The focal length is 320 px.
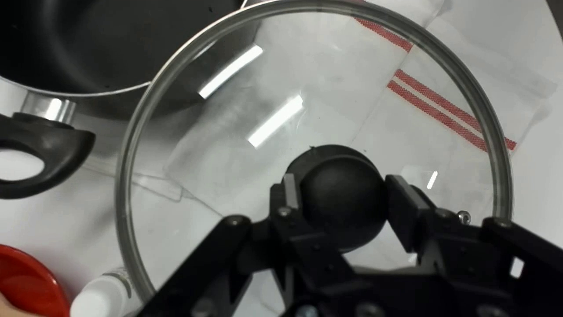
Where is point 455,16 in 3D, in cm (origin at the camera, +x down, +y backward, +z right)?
(-15.8, -35.7, 19.1)

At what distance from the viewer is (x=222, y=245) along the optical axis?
0.105 m

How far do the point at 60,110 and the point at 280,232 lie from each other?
211mm

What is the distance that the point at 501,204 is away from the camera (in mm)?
203

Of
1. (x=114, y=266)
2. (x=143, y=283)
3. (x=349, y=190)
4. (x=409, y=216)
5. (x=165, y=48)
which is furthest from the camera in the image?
(x=165, y=48)

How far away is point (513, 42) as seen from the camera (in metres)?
0.355

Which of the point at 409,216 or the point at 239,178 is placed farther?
the point at 239,178

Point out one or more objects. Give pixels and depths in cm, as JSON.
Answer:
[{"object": "lid", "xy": [210, 175], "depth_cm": 32.6}]

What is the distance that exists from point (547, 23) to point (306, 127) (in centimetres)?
29.5

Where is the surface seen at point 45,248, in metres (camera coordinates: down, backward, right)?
(0.086, -0.314, -0.230)

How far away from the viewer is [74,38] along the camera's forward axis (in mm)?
339

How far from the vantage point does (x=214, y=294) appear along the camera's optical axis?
8.8 centimetres

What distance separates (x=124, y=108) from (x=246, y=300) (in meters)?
0.209

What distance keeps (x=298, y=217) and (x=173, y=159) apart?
235 mm

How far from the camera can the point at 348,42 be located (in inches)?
13.68

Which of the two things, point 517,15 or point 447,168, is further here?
point 517,15

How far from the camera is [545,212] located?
1.082 feet

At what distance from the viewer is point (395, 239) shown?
0.324 meters
